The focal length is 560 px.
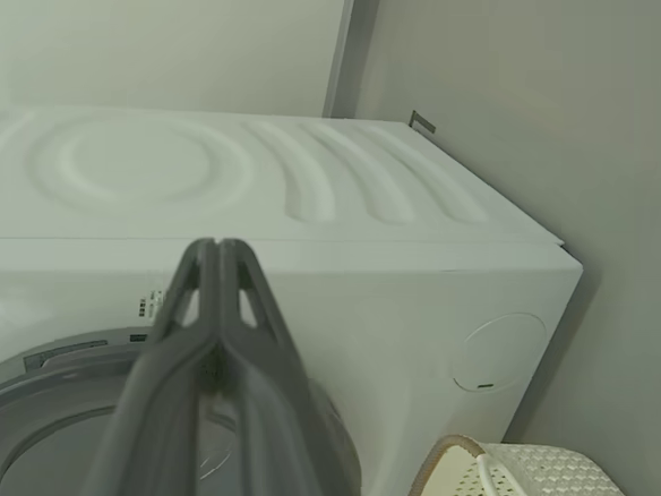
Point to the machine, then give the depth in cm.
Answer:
[154, 172], 64.4 cm

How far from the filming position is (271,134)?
870mm

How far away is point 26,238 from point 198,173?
0.834ft

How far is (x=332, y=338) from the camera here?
0.552 meters

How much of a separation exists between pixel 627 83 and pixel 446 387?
35.2 centimetres

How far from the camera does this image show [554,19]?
2.307ft

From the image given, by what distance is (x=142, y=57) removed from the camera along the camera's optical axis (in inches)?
37.57

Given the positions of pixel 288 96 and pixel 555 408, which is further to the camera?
pixel 288 96

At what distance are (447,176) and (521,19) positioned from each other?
206mm

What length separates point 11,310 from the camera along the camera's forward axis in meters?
0.428

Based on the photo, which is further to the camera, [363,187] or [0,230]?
[363,187]

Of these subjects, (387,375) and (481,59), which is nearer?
(387,375)

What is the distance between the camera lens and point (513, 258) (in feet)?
2.026

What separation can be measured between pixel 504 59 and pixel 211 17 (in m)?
0.499

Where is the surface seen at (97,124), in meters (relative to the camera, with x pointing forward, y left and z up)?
(0.751, 0.333, 0.182)

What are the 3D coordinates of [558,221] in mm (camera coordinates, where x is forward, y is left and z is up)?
(684, -244, 30)

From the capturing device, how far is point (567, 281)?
62.4cm

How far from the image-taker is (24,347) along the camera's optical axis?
1.469 ft
